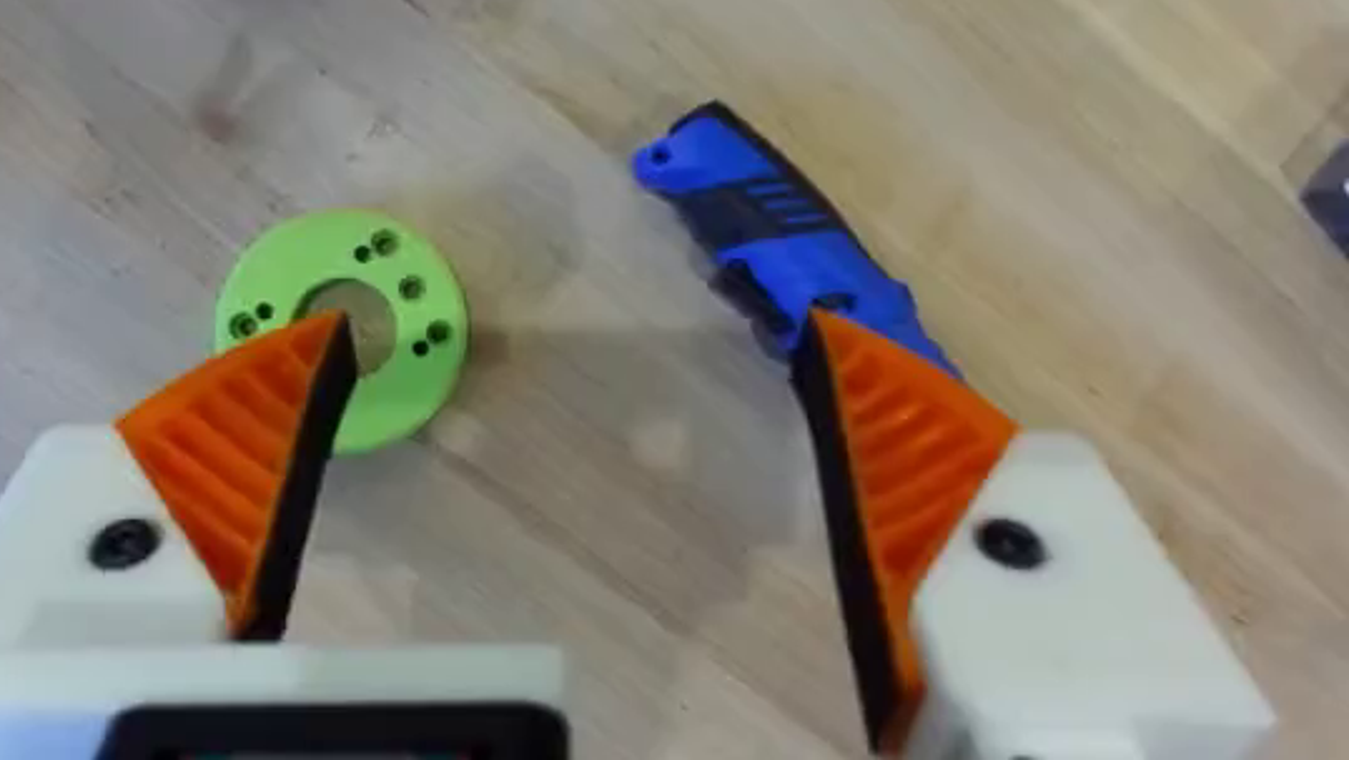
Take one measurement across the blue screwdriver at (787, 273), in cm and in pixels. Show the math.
True size ≈ 5.3 cm
Endpoints: (746, 313), (844, 221)
Apparent size = √((844 - 746)² + (313 - 221)²) = 134 px
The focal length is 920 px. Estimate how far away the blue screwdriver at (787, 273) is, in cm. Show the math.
Depth = focal length · true size / apparent size = 920 · 5.3 / 134 = 36.4 cm
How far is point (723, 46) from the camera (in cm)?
38.0
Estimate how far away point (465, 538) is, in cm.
35.3
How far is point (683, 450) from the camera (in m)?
0.368
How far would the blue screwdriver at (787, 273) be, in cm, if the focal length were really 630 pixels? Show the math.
Depth = focal length · true size / apparent size = 630 · 5.3 / 134 = 24.9 cm
